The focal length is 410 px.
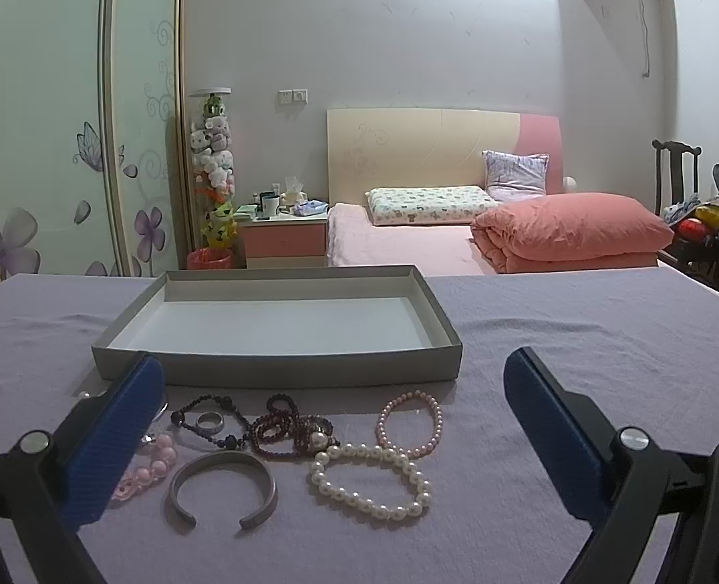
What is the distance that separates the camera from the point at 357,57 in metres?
2.085

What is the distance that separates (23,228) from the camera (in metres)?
0.926

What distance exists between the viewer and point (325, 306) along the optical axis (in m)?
0.486

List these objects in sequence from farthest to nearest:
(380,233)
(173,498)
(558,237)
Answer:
(380,233), (558,237), (173,498)

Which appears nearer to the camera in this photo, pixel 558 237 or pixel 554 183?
pixel 558 237

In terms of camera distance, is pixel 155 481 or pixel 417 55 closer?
pixel 155 481

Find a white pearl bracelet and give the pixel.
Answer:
(371,482)

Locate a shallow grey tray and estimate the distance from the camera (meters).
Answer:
(271,367), 0.322 meters

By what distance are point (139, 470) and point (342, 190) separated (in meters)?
2.182

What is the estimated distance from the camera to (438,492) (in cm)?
23.3

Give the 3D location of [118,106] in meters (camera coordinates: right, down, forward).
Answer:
(-1.033, -0.769, 1.406)

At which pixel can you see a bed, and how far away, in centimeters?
[464,242], 169.8 centimeters

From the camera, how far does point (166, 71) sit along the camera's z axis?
1849mm

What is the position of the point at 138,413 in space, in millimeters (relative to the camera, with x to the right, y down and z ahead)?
(-54, 32, 89)

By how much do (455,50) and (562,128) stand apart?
2.860 ft

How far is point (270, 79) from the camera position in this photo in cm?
210.3

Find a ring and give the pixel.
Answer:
[206,420]

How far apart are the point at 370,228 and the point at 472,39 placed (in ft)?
4.500

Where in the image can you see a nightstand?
[284, 233]

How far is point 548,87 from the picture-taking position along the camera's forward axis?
86.09 inches

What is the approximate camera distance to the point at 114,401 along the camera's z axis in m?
0.079

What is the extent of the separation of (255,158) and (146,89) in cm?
78.9

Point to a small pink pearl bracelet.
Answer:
(409, 423)
